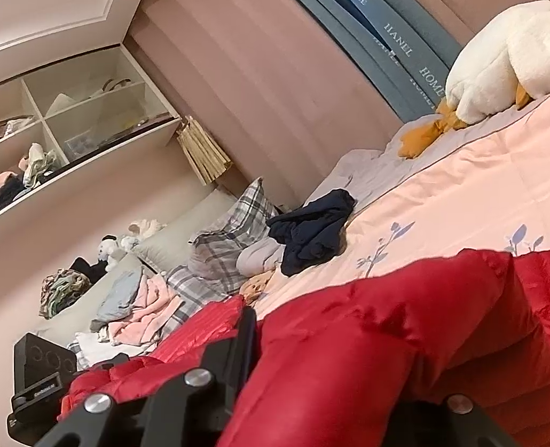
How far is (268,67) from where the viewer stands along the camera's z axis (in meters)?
1.63

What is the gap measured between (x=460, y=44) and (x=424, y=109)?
14.30 inches

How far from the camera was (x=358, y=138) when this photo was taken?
5.293ft

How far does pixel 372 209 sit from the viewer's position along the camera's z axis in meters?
0.90

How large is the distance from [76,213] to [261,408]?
6.432ft

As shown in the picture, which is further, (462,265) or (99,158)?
(99,158)

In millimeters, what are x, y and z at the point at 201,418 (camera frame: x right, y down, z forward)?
(-18, 47, 68)

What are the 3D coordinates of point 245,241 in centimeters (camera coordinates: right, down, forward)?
(-14.0, 8.5, 155.5)

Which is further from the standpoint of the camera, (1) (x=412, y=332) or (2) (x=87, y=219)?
(2) (x=87, y=219)

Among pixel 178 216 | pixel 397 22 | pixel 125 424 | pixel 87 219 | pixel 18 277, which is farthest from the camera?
pixel 178 216

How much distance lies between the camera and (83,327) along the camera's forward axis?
119.3 centimetres

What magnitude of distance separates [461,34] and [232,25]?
1190 millimetres

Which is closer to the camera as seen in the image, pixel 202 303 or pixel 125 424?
pixel 125 424

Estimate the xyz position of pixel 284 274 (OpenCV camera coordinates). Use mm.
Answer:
(34, 177, 1131)

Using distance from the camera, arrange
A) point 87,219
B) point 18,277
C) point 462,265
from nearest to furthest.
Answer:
1. point 462,265
2. point 18,277
3. point 87,219

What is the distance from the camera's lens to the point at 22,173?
142.4 centimetres

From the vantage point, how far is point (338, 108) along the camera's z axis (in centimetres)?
157.4

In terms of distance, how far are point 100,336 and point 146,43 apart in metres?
1.92

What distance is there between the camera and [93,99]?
1.68 meters

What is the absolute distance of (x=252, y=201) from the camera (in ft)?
5.55

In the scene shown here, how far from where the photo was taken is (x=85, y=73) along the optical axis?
1.81 metres

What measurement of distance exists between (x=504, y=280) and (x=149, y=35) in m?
2.42

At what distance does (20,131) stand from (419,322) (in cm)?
199.4
